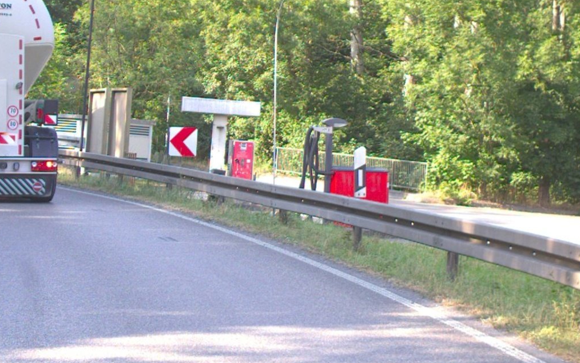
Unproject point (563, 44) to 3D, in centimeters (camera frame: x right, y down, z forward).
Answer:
(822, -408, 5919)

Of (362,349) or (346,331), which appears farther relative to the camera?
(346,331)

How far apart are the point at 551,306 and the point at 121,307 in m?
3.91

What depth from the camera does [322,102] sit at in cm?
7306

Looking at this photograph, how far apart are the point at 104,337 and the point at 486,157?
163ft

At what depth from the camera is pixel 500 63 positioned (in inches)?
2453

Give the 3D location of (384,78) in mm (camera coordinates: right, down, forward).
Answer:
(3614, -3934, 75164)

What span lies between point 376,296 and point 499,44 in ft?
142

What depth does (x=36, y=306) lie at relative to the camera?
15.4 meters

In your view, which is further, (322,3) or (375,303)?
(322,3)

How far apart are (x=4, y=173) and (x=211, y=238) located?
297 inches

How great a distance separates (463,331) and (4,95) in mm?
17634

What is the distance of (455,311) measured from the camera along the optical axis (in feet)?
51.0

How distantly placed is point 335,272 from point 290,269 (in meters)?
0.58

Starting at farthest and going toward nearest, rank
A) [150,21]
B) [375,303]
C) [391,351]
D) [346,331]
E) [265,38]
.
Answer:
[265,38] → [150,21] → [375,303] → [346,331] → [391,351]

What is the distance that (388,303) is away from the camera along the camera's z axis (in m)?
16.2

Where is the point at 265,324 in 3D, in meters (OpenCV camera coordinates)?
(-0.18, 1.03, 14.33)

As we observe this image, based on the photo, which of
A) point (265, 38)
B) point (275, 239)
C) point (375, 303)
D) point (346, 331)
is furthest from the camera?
point (265, 38)

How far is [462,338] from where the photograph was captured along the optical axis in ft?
44.6

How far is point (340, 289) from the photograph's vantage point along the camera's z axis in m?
17.2

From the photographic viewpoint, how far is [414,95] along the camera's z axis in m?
71.8

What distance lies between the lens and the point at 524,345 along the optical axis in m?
13.3

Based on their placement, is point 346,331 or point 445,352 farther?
point 346,331
